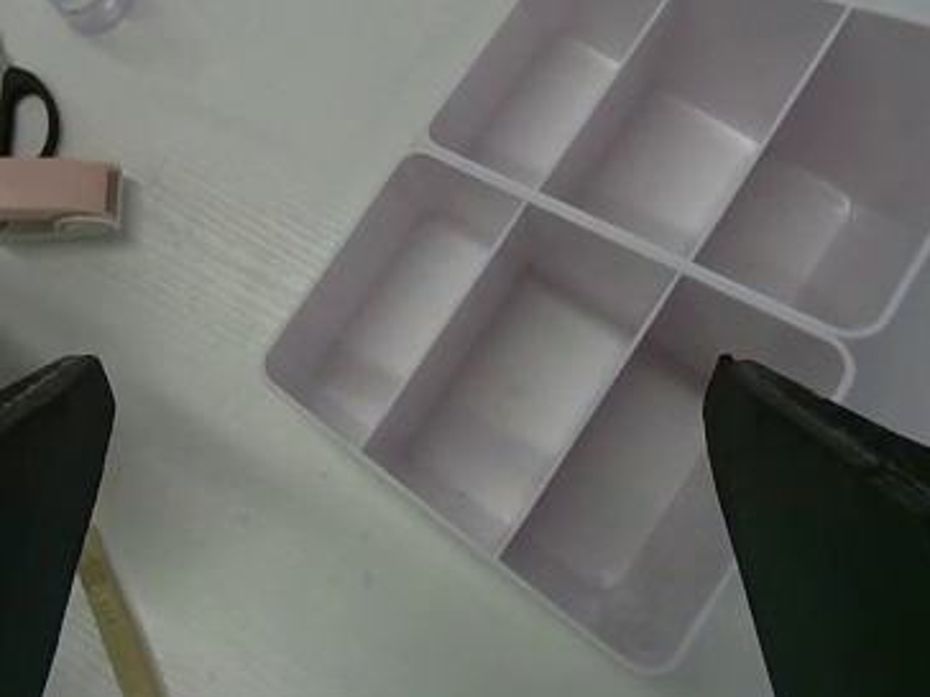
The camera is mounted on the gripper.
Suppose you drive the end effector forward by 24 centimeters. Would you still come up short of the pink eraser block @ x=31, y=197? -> no
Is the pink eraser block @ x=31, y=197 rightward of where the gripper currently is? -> no
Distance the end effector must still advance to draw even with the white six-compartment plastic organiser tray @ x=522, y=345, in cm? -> about 14.1 centimeters
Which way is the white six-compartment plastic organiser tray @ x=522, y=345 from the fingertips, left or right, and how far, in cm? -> 4.6 centimeters right
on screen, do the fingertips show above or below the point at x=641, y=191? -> below
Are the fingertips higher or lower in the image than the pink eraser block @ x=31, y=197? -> lower
